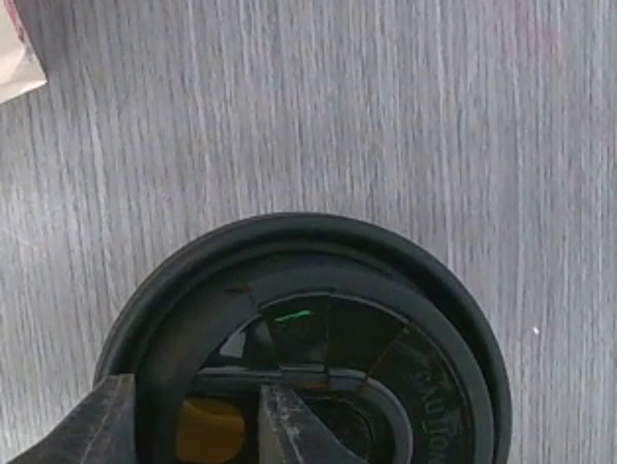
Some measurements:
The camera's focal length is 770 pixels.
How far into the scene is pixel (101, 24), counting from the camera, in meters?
0.249
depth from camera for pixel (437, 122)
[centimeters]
27.7
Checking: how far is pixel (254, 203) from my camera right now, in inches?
10.4
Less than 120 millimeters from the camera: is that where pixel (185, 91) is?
No
